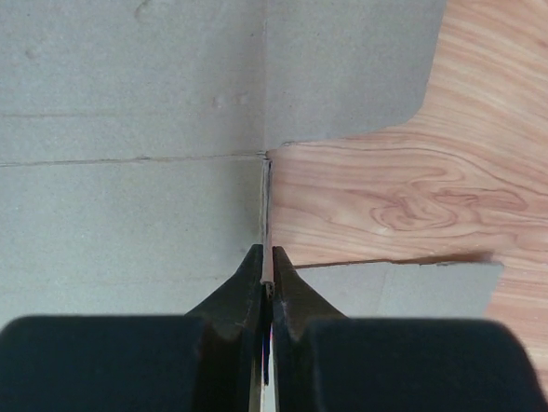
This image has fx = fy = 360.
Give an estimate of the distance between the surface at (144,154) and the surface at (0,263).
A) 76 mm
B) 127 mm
A) 76 mm
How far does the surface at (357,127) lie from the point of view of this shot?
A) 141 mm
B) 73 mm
A) 141 mm
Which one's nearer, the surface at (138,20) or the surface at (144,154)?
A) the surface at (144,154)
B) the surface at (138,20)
B) the surface at (138,20)
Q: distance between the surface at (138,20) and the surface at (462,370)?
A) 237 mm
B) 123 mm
B) 123 mm
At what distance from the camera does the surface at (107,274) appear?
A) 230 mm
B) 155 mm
B) 155 mm
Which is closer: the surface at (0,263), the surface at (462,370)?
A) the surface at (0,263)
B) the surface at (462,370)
B) the surface at (462,370)
